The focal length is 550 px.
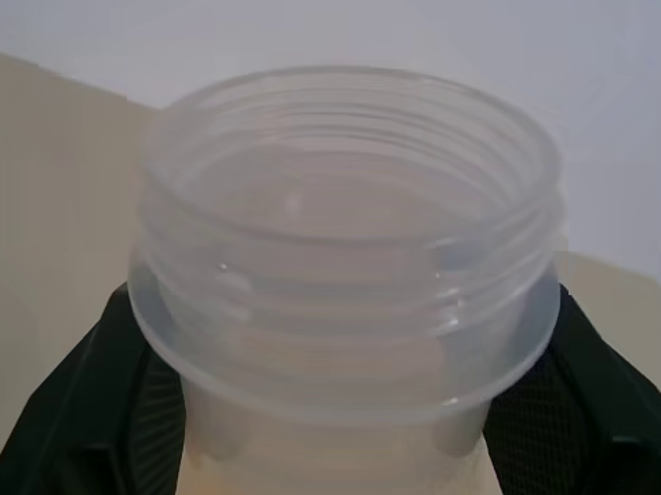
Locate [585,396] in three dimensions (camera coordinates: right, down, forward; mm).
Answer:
(29, 17, 65)

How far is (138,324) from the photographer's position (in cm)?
6.7

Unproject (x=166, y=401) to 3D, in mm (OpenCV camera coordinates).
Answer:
(-20, 19, 66)

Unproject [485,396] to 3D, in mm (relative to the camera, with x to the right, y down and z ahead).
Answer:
(19, 18, 67)

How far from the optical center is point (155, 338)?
0.068 metres

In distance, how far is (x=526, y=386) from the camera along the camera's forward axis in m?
0.072

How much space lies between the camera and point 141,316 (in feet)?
0.232

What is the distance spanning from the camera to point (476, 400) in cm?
6.8

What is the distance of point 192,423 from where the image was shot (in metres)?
0.073

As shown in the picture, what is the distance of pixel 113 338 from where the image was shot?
0.065 meters

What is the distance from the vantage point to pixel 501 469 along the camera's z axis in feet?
0.265

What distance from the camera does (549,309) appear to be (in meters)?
0.074
